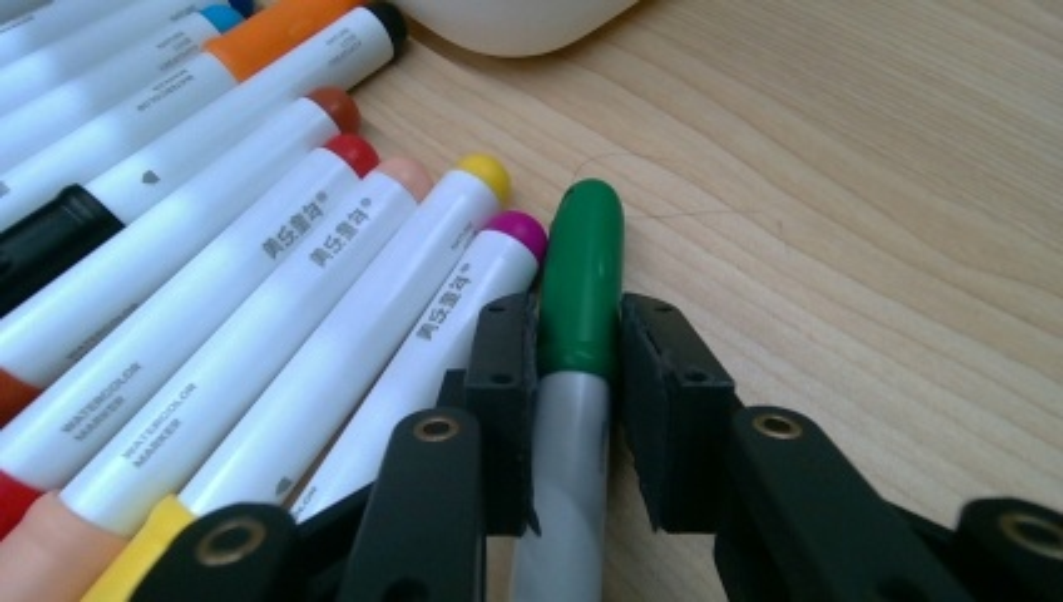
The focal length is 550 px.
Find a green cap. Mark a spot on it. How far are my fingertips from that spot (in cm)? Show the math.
Where the fingertips would meet: pixel (573, 333), depth: about 11.2 cm
Green cap: pixel (585, 252), depth: about 9.7 cm
Ahead = object depth - fingertip depth = 9.7 - 11.2 = -1.5 cm
Right of the fingertips: about 0.1 cm
Down from the fingertips: about -1.5 cm
Total distance = sqrt(ahead^2 + right^2 + down^2) = sqrt((-1.5)^2 + 0.1^2 + (-1.5)^2) = 2.1 cm
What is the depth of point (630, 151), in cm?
14.4
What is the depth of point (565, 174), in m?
0.14
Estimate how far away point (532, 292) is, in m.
0.10
